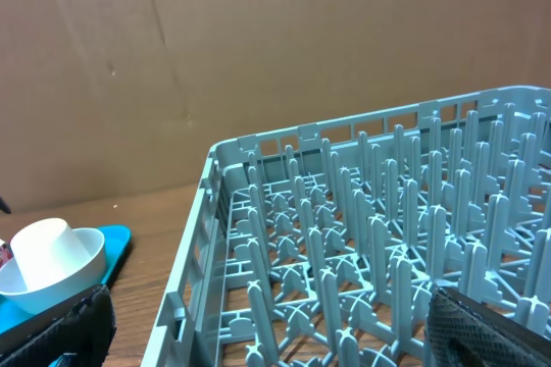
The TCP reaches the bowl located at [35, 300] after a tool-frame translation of 253 mm left, 190 mm down and 193 mm forward.
